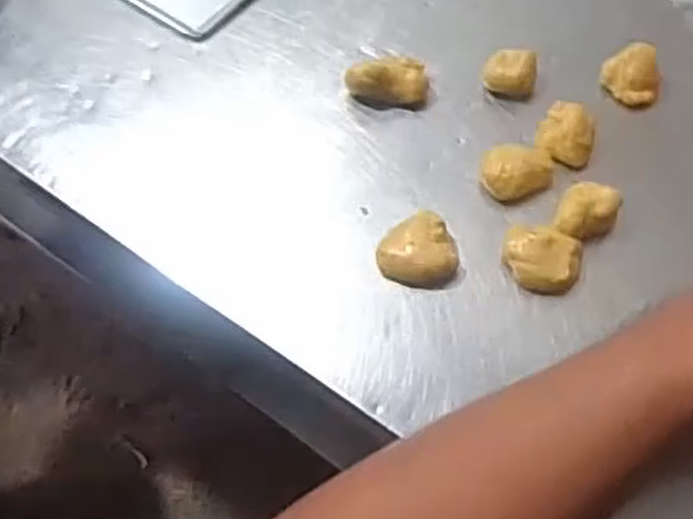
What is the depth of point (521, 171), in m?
0.47
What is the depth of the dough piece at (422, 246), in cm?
45.6
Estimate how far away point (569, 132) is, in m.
0.49
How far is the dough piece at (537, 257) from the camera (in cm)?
45.5
